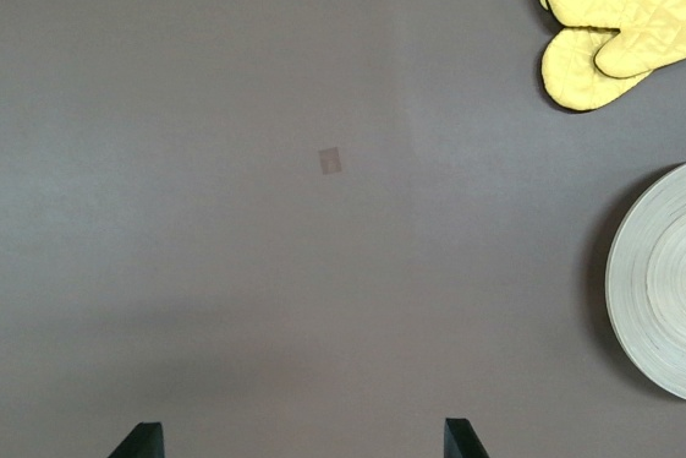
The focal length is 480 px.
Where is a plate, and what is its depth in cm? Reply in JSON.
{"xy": [665, 263], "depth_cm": 55.9}
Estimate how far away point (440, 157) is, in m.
0.574
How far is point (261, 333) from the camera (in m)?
0.588
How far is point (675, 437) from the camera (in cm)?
59.3
